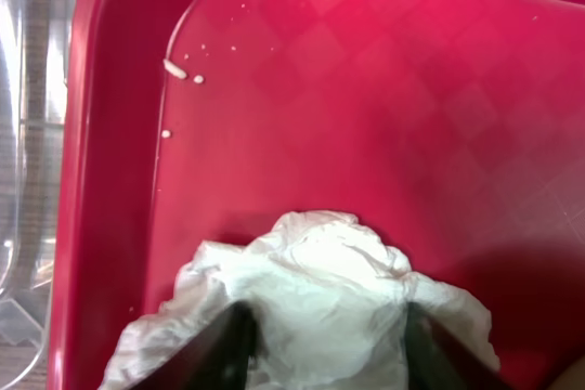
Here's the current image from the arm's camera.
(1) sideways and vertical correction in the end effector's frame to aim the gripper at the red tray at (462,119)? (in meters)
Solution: Right: 0.039 m and up: 0.048 m.
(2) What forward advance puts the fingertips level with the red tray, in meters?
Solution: 0.029 m.
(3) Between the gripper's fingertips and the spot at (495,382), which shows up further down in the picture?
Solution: The spot at (495,382).
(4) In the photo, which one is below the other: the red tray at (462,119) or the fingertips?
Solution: The fingertips.
